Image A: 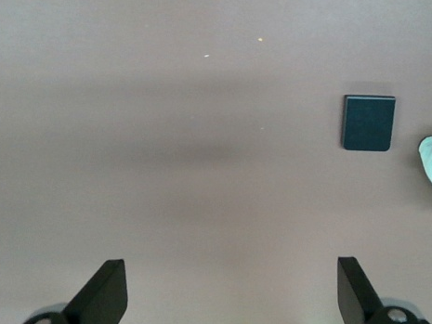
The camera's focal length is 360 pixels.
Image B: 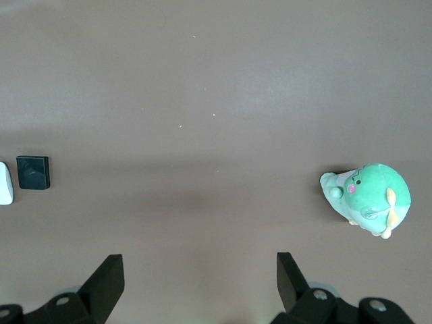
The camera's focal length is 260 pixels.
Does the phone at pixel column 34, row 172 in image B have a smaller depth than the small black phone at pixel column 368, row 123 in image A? no
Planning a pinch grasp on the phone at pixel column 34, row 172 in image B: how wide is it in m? 0.076 meters
